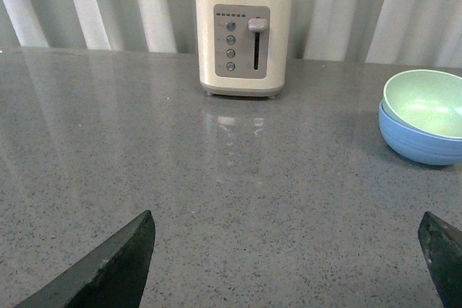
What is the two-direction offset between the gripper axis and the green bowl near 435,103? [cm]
right by 24.4 cm; down by 8.6 cm
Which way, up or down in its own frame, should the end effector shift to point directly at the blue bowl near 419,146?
down
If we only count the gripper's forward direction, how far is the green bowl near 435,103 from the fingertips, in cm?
33.9 cm
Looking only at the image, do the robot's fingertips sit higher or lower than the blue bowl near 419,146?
lower
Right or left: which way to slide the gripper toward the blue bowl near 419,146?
right
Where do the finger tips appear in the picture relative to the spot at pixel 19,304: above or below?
above
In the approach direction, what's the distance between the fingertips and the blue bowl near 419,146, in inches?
9.6 in
